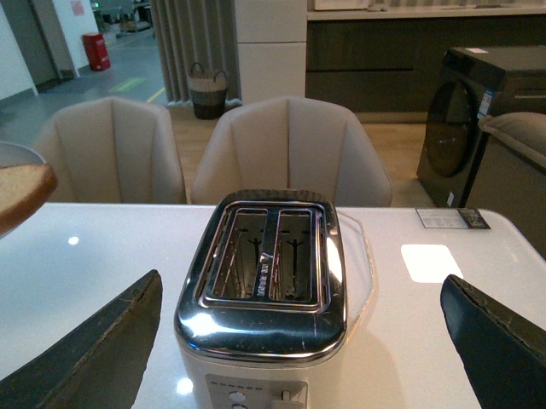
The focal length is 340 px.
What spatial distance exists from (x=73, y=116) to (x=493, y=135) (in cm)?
164.0

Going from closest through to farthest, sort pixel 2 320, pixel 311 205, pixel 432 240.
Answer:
pixel 311 205 → pixel 2 320 → pixel 432 240

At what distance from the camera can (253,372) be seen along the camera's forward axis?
0.878ft

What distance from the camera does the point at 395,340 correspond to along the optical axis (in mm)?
480

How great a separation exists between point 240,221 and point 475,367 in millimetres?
357

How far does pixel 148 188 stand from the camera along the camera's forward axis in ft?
3.119

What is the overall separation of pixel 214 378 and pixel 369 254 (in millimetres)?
422

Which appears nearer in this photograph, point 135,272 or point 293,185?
point 135,272

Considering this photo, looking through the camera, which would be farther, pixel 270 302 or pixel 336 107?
pixel 336 107

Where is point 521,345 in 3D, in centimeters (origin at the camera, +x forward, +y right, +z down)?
(7.2, 5.3, 2.9)

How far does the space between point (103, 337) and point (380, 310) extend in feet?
1.683

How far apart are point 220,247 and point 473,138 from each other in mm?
1726

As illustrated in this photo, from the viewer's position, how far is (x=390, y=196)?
0.826 m

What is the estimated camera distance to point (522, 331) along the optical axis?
0.075 metres

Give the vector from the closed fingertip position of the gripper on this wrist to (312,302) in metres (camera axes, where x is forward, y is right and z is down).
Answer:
(0.198, 0.027, 0.060)

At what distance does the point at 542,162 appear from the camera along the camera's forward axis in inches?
47.13

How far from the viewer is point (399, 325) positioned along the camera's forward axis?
50.2 centimetres

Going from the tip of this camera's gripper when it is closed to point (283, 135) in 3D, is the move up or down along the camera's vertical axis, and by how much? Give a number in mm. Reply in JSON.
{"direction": "up", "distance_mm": 219}

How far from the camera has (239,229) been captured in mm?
428

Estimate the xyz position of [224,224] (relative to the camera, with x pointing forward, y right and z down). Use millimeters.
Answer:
(407, -58, 19)

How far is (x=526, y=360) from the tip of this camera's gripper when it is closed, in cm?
5.5

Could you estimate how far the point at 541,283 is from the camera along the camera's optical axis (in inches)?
22.58

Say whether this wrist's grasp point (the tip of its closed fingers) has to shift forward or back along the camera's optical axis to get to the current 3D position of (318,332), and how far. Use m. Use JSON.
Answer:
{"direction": "forward", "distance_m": 0.173}

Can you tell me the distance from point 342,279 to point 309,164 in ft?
2.053

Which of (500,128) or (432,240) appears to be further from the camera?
(500,128)

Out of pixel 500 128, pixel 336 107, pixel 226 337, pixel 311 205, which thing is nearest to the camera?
pixel 226 337

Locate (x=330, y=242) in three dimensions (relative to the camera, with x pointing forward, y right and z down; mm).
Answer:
(367, 62, 37)
